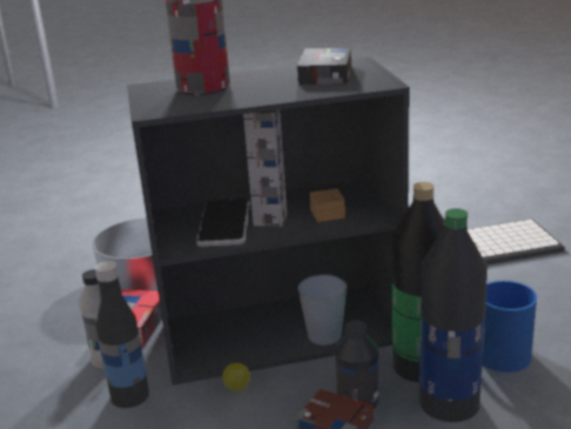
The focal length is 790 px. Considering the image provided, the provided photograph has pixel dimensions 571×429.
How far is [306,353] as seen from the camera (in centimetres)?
127.9

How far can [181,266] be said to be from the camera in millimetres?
1359

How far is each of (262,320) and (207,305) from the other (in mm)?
105

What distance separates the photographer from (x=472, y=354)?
42.36 inches

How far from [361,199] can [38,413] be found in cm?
60.5

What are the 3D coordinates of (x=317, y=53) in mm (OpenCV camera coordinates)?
(49, -245, 1199)

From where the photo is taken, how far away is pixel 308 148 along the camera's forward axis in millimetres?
1317

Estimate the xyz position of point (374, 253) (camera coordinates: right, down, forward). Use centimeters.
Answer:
(15.7, 6.9, 139.5)

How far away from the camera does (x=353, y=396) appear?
3.731 ft

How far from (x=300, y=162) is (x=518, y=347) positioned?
1.503 ft

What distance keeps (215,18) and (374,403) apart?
1.963ft

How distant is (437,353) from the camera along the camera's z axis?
3.539ft

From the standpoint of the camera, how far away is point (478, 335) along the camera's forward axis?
1069 mm

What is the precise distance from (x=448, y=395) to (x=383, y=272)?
0.989 ft

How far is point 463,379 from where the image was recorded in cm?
108.8

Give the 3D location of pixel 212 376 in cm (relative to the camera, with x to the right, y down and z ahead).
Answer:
(-11.6, 25.7, 124.8)

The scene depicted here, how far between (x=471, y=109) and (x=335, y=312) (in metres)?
1.268

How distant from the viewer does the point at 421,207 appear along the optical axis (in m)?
1.107
